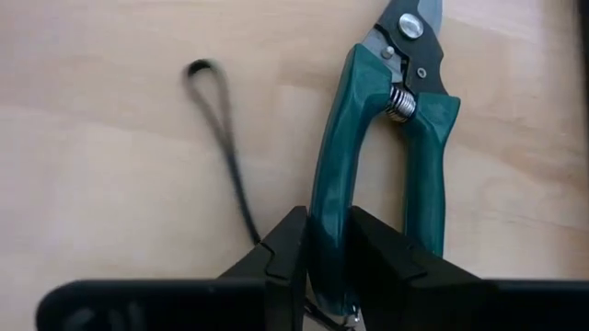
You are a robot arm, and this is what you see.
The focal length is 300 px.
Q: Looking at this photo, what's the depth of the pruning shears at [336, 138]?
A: About 99 mm
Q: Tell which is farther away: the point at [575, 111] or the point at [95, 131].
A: The point at [575, 111]
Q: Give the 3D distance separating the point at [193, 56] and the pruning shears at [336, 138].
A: About 71 mm
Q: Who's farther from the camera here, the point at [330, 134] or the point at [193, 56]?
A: The point at [193, 56]
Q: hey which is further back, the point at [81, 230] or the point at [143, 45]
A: The point at [143, 45]
